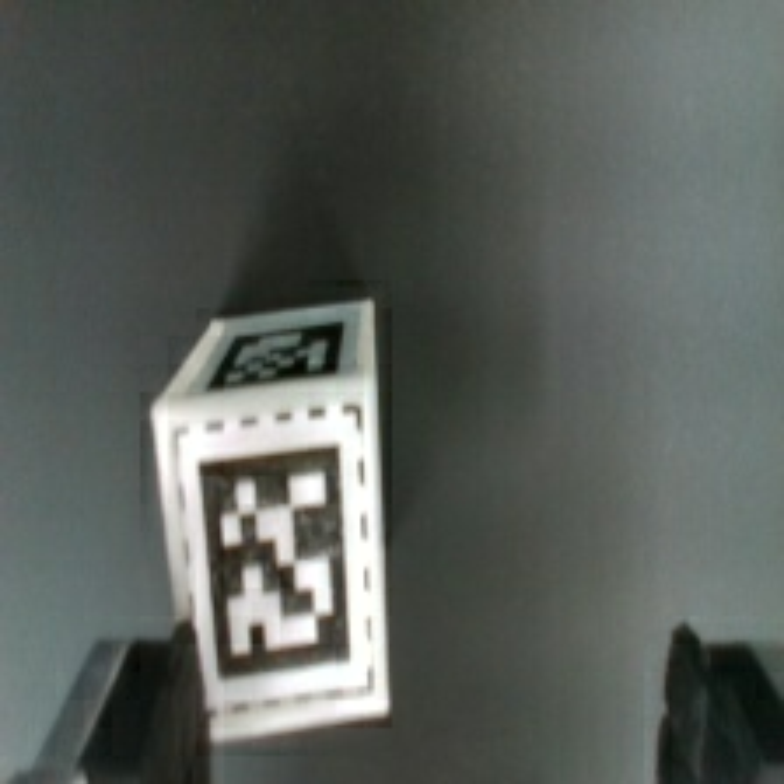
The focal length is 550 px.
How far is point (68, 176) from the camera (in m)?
0.10
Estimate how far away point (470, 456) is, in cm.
11.2
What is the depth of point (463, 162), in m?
0.10
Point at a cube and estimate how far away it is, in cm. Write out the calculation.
Position in the image: (267, 432)
Endpoints: (164, 529), (381, 516)
Apparent size = √((381 − 164)² + (529 − 516)²) = 217 px
True size ≈ 3.0 cm
Distance from the camera = focal length × true size / apparent size = 550 × 3.0 / 217 = 7.6 cm
